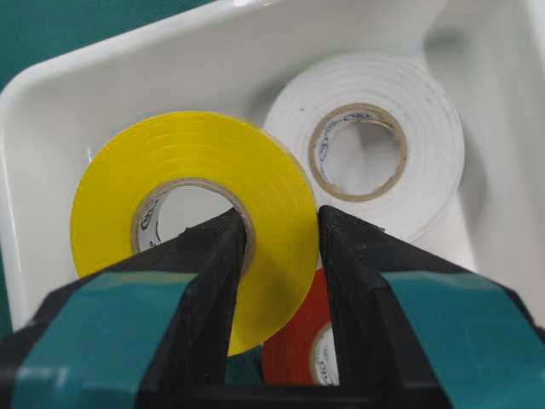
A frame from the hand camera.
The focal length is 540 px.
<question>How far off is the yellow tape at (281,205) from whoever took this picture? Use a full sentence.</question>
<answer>Relative to the camera, the yellow tape at (281,205) sits at a depth of 144 mm.</answer>
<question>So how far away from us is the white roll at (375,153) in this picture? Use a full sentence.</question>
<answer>The white roll at (375,153) appears at a camera distance of 204 mm.</answer>
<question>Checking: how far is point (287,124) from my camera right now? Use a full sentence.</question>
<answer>The z-distance from the camera to point (287,124) is 199 mm.</answer>
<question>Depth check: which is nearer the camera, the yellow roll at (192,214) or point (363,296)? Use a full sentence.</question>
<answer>Of point (363,296) and the yellow roll at (192,214), the one nearer the lens is point (363,296).</answer>
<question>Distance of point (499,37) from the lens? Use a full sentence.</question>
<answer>The range from the camera to point (499,37) is 187 mm.</answer>
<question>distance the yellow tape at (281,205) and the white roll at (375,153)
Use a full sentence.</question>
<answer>distance from the yellow tape at (281,205) to the white roll at (375,153) is roughly 73 mm</answer>
